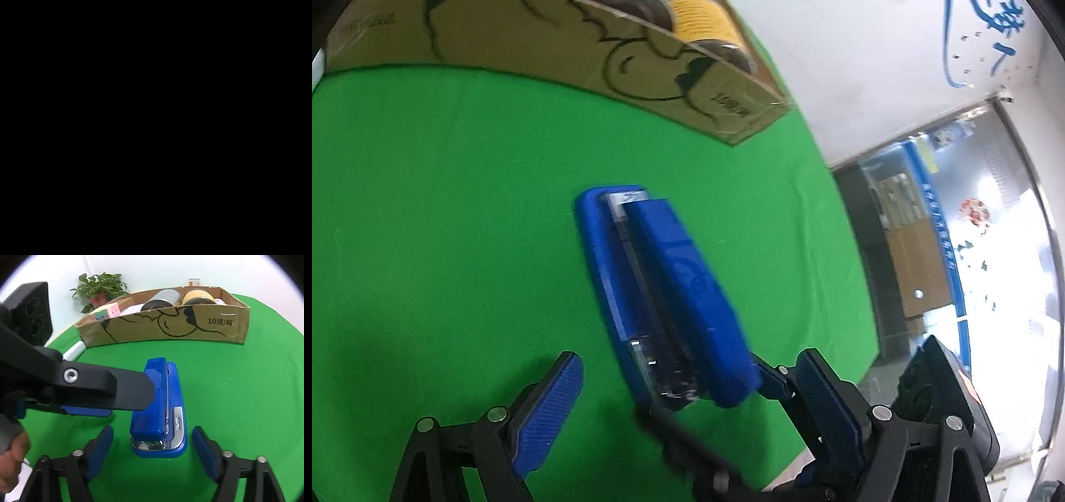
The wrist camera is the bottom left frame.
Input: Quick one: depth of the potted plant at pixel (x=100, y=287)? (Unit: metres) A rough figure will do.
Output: 0.75 metres or so.
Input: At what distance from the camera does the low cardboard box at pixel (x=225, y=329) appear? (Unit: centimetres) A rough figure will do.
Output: It's 19 centimetres away.
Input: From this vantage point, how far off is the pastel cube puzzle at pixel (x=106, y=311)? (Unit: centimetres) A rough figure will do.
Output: 25 centimetres from the camera.
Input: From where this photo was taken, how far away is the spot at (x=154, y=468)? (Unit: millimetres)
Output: Looks like 102 millimetres.
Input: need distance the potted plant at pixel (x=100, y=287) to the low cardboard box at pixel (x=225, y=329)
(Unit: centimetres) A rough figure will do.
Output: Estimated: 96 centimetres.
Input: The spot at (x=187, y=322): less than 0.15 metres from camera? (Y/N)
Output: N
